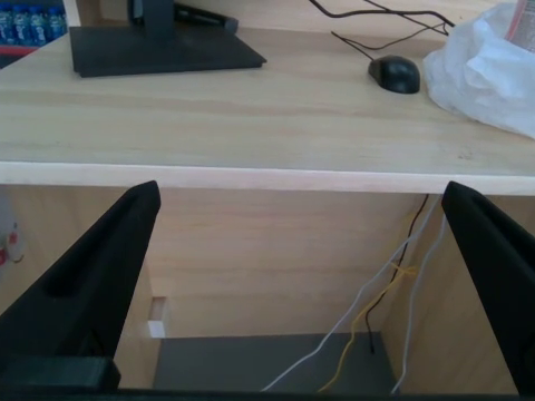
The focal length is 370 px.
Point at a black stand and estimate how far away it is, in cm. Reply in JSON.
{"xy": [161, 50], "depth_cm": 45.4}
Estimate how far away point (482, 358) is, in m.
0.76
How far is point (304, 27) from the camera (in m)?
0.66
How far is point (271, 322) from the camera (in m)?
1.17
